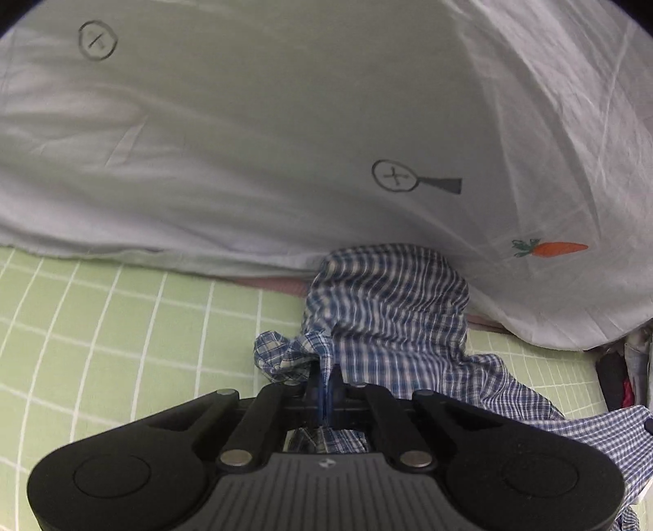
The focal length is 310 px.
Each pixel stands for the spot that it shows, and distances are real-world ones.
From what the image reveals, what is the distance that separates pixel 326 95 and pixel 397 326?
6.76 inches

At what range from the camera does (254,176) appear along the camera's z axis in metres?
0.15

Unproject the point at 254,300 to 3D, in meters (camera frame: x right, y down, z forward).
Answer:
(-0.056, 0.003, 0.228)

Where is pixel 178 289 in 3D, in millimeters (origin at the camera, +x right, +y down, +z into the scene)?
(-110, -6, 206)

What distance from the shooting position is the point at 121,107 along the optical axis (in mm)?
107

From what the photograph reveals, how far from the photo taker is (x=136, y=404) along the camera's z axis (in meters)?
0.15

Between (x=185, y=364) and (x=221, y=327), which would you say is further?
(x=221, y=327)

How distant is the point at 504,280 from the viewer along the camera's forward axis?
0.23m

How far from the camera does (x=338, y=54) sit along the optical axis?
0.09 meters

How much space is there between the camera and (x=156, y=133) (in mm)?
125

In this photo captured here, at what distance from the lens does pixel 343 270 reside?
203 millimetres

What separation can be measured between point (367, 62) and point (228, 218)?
12.8 cm

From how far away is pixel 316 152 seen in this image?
0.448 feet

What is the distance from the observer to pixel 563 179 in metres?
0.12

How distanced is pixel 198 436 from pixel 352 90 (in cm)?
13.0

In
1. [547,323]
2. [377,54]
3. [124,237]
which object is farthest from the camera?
[547,323]

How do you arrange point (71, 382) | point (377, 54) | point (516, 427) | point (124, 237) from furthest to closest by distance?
1. point (124, 237)
2. point (71, 382)
3. point (377, 54)
4. point (516, 427)

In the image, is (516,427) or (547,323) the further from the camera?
(547,323)

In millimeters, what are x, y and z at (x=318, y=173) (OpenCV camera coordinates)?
(-5, -64, 149)

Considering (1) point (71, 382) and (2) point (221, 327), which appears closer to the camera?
(1) point (71, 382)

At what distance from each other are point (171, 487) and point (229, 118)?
0.14 m

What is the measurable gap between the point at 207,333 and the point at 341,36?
0.620 ft

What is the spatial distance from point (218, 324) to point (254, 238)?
2.58 inches
